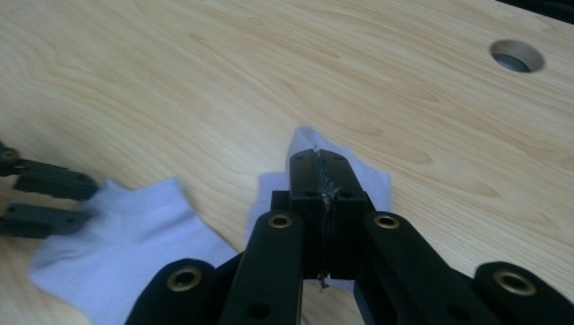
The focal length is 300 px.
How far does the camera sit from the flat lilac cotton sock @ 127,237?
~18.6 cm
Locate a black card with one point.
black card not found
